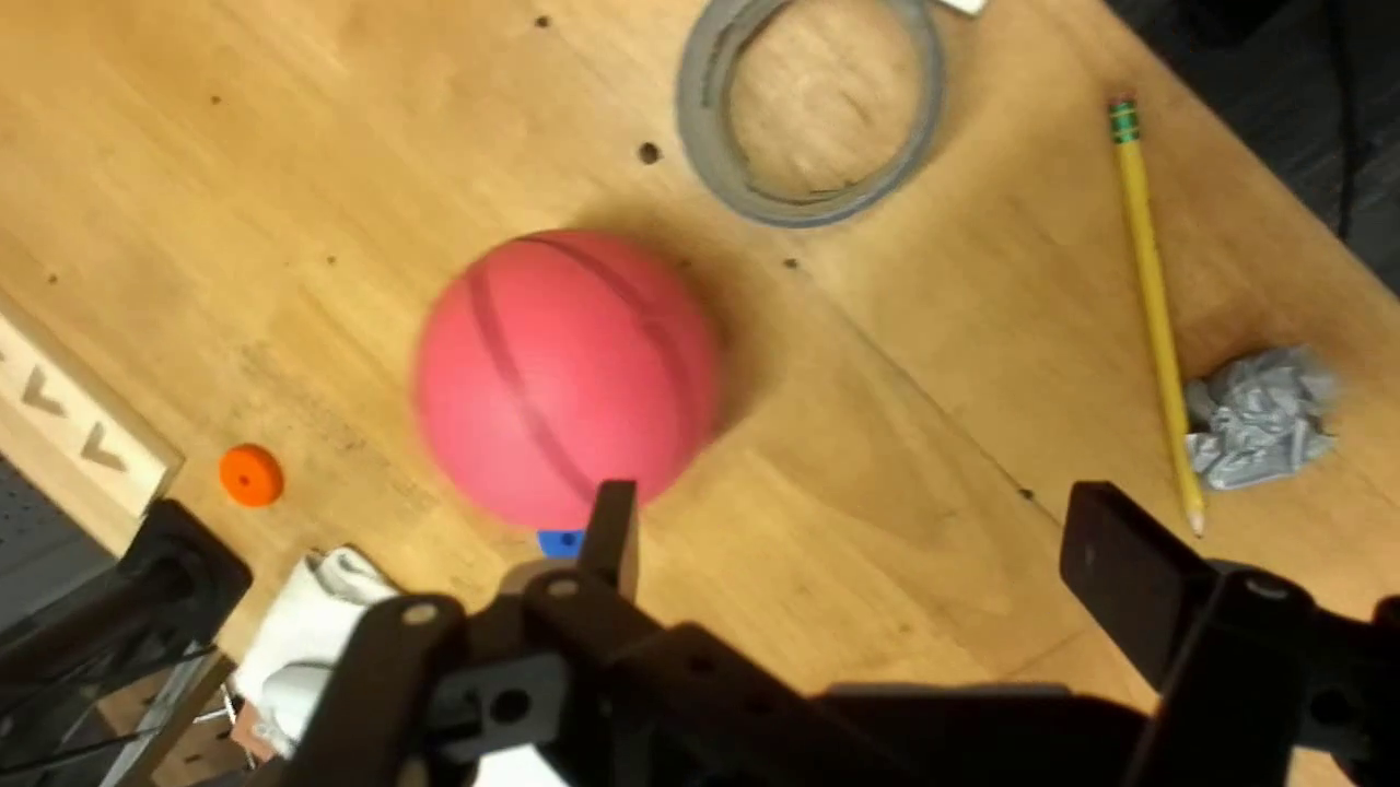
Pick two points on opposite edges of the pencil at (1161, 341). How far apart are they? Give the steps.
Physical span ~ 17.8 cm
Endpoints: (1119, 102), (1195, 534)
Span in pixels = sqrt((1195 - 1119)**2 + (534 - 102)**2) = 439 px
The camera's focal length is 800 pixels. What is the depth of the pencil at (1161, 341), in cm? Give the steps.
Depth = focal length * physical span / span in pixels = 800 * 17.8 / 439 = 32.4 cm
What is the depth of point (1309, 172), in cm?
106.4
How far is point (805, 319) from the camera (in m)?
0.355
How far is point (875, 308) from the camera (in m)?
0.344
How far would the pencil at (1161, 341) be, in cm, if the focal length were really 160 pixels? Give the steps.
Depth = focal length * physical span / span in pixels = 160 * 17.8 / 439 = 6.5 cm
